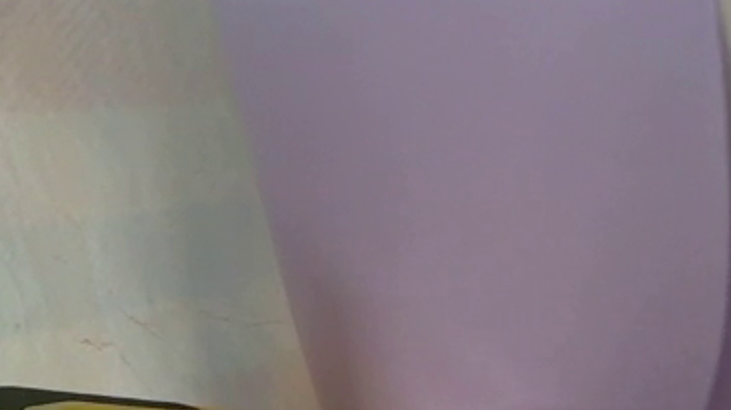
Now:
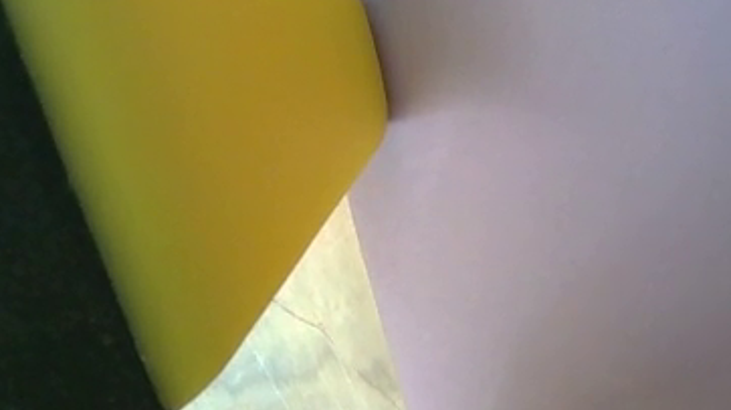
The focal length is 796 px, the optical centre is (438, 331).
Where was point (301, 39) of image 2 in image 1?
out of view
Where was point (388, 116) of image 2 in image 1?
out of view
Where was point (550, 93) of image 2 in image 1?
out of view
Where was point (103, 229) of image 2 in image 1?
out of view
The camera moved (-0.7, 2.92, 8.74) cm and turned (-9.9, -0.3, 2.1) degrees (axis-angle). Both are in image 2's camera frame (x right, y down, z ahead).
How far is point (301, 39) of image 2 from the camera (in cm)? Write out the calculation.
Match in image 1: out of view, so can't triangulate
Depth ~ 6.1 cm
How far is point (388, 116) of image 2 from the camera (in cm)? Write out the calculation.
Match in image 1: out of view, so can't triangulate
Depth ~ 7.9 cm
